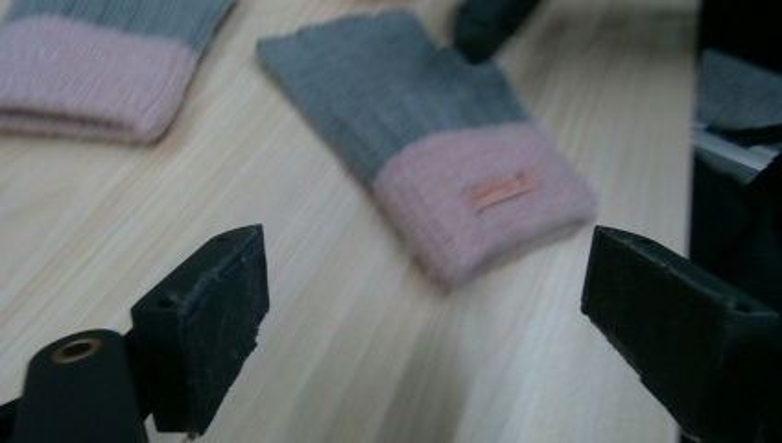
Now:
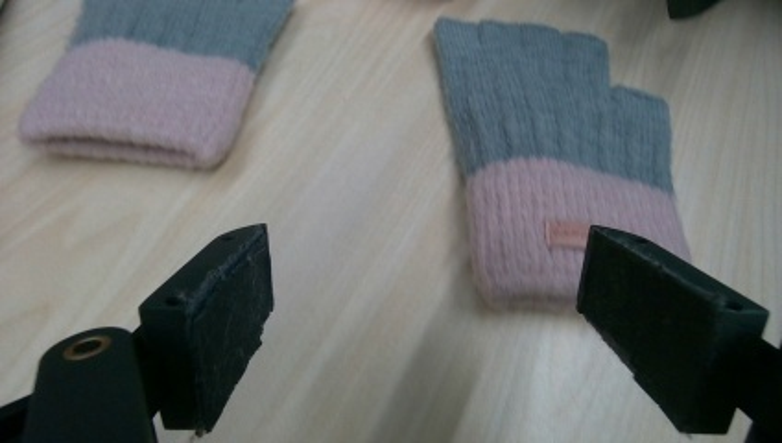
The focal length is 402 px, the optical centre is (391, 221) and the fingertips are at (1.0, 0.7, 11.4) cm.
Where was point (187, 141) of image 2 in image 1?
[124, 113]
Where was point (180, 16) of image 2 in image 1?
out of view
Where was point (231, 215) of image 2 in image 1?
[171, 186]
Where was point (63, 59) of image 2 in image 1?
out of view
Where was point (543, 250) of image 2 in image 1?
[474, 218]
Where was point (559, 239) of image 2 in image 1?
[481, 202]
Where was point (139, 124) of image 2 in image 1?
[73, 96]
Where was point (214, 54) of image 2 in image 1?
[156, 34]
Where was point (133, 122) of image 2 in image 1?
[67, 94]
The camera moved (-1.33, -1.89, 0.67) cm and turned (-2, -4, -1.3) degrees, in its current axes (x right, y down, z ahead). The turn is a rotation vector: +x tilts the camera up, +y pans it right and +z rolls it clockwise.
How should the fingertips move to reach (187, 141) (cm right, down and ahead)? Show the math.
In image 1: (124, 113)
Lens distortion: small
With the camera's turn undone = (124, 113) rotated by (2, 4, 1.3) degrees = (163, 97)
Disparity in y = 97 - 141 = -44 px
Pixels from centre = 97 - 221 = -124 px
Depth = (focal length * move down - pixels from centre * move ahead) / disparity = (402 * (-1.89) - (-124) * 0.67) / (-44) = (-759.78 - (-83.08)) / (-44) = -676.7 / (-44) = 15.4 cm
Right of the camera = (x - centre x) * depth / focal length = (187 - 391) * 15.4 / 402 = -7.8 cm
Down from the camera = (y - centre y) * depth / focal length = (141 - 221) * 15.4 / 402 = -3.1 cm
From the fingertips = (right, down, depth) - fingertips = (-7.8, -3.1, 15.4) - (1.0, 0.7, 11.4) = (-8.8, -3.8, 4.0) cm
Would closing now pinch that exact spot? no
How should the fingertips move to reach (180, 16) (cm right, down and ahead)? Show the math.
In image 1: out of view, so can't triangulate
Estimated depth: about 19.3 cm
Right of the camera: about -10.3 cm
Down from the camera: about -10.0 cm
From the fingertips = (right, down, depth) - fingertips = (-10.3, -10.0, 19.3) - (1.0, 0.7, 11.4) = (-11.3, -10.7, 7.9) cm
Would closing now pinch that exact spot? no
